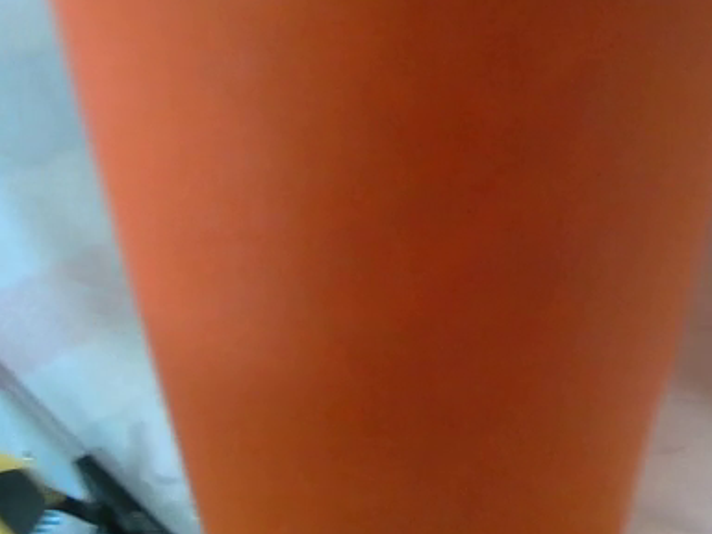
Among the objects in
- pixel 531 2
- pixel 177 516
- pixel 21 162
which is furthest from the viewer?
pixel 177 516

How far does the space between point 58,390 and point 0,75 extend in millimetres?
234

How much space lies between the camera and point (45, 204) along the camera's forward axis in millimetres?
281

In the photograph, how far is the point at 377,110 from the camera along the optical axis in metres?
0.04

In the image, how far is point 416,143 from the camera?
1.49 inches

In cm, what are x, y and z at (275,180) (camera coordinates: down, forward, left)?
(-0.5, 4.0, 0.4)

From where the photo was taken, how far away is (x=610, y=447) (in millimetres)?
48

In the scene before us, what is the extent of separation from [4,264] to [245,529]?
375 mm

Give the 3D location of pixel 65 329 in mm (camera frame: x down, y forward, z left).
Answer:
(30, 352, 137)

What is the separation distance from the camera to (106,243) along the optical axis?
0.25 m

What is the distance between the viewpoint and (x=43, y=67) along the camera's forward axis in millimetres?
221

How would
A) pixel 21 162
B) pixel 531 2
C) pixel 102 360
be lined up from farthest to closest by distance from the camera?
pixel 102 360, pixel 21 162, pixel 531 2

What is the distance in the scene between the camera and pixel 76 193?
251 mm

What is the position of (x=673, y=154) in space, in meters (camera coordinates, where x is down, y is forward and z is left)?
(-0.006, 0.041, -0.018)

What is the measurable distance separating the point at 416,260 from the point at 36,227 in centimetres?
29.8

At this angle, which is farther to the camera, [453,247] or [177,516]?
[177,516]

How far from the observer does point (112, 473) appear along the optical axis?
0.44m

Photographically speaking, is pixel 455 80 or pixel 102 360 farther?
pixel 102 360

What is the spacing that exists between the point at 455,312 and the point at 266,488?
0.02m

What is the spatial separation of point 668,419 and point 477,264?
0.263 ft

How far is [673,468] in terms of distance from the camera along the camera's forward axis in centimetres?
10.9

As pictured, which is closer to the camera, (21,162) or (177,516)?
(21,162)
